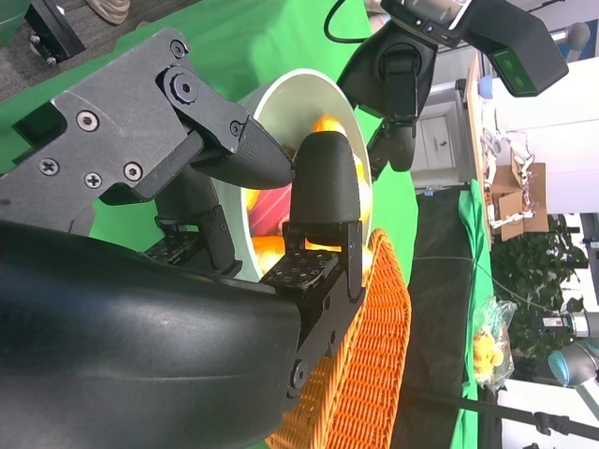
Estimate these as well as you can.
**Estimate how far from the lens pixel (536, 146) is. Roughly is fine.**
90 inches

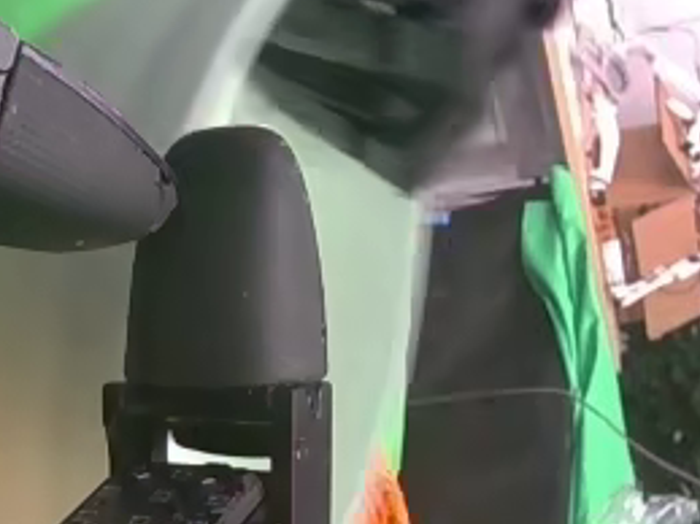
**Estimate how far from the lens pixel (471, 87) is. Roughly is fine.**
10 inches

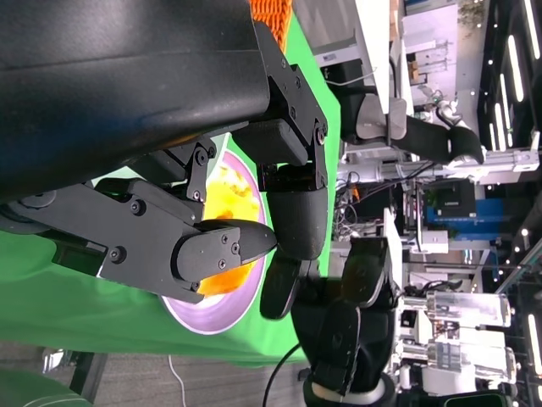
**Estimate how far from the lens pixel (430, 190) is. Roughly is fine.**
129 inches

